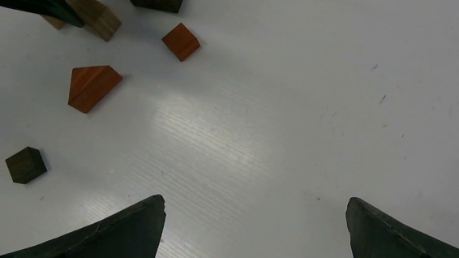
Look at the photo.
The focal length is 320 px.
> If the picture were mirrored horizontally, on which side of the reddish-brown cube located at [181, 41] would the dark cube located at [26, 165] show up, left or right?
right
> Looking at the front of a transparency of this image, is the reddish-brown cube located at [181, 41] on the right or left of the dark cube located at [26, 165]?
right
